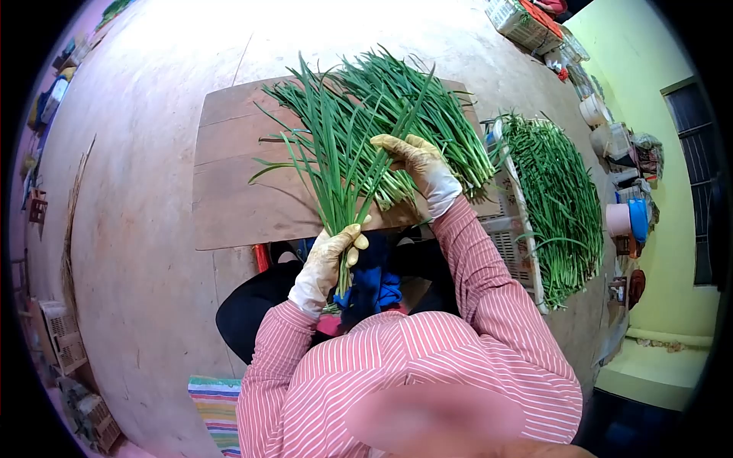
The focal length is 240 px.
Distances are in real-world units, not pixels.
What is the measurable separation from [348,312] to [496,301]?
1.524 feet

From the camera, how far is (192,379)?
64.6 cm

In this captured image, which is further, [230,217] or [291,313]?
[230,217]

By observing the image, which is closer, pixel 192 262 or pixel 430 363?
pixel 430 363

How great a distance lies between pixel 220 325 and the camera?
1.112 feet

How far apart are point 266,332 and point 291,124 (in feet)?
1.454

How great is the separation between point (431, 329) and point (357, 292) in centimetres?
41.3

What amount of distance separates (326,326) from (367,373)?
0.516m

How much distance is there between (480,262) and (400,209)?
236 millimetres

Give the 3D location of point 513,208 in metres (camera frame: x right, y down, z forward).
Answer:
(0.461, -0.075, 0.643)

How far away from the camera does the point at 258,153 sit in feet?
1.506

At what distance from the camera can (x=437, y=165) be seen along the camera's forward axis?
0.329m

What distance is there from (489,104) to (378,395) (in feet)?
4.784

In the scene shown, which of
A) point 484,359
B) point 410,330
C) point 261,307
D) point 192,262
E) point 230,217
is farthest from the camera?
point 192,262

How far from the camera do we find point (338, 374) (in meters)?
0.224

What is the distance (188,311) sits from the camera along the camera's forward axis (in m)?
0.723

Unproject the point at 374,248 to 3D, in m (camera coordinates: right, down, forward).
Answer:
(0.016, 0.052, 0.733)

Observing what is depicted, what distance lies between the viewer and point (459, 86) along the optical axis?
1.974ft

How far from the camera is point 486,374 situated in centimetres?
17.8

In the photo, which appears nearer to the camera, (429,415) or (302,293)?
(429,415)

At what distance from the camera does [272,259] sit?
76.8 cm

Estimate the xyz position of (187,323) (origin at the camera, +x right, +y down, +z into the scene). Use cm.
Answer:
(-77.8, 39.1, 72.1)

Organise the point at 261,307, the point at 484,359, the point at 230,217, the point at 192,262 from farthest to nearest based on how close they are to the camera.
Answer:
1. the point at 192,262
2. the point at 230,217
3. the point at 261,307
4. the point at 484,359
